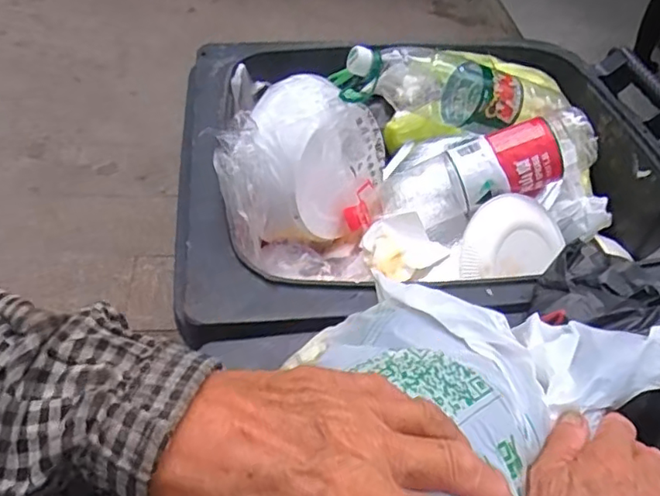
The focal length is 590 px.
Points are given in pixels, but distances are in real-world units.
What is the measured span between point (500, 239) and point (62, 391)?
54.6 centimetres

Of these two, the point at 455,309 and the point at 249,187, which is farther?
the point at 249,187

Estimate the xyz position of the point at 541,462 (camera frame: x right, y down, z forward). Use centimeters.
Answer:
(13.1, 13.2, 36.1)

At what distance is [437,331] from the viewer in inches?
16.42

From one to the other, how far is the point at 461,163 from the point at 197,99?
1.242 feet

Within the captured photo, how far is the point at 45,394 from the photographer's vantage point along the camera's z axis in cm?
23.3

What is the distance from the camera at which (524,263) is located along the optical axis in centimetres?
68.5

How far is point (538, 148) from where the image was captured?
0.693m

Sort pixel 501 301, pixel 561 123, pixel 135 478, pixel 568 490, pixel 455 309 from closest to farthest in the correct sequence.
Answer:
pixel 135 478 → pixel 568 490 → pixel 455 309 → pixel 501 301 → pixel 561 123

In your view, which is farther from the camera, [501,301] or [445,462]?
[501,301]

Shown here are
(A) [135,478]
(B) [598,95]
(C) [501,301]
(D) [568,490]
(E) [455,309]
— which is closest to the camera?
(A) [135,478]

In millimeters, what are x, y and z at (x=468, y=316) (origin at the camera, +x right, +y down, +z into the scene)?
(99, 49, 418)

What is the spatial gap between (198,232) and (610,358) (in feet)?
1.352

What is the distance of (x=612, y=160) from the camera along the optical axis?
0.846m

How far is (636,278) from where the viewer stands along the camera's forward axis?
1.881 feet

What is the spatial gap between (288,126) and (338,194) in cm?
12.3

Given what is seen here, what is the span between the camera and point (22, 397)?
224mm

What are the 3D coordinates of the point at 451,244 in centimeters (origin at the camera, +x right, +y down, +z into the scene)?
(15.5, -0.4, 74.9)

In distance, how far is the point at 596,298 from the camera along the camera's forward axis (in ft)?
1.785

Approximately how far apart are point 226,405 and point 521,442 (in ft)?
0.650

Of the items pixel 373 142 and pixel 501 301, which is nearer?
pixel 501 301

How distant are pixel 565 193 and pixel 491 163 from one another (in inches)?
5.01

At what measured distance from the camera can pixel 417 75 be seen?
90.3 centimetres
